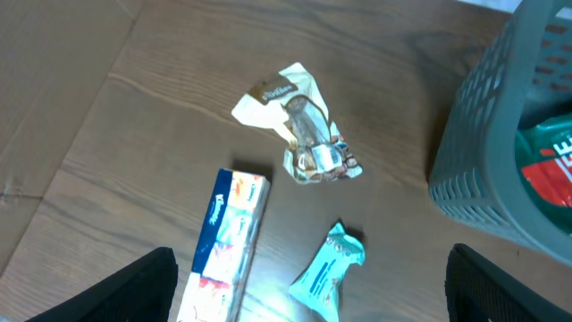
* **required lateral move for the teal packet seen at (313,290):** right
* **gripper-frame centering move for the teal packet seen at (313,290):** right 3.7 cm and down 27.4 cm
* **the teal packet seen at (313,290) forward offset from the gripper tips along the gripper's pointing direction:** 21.8 cm
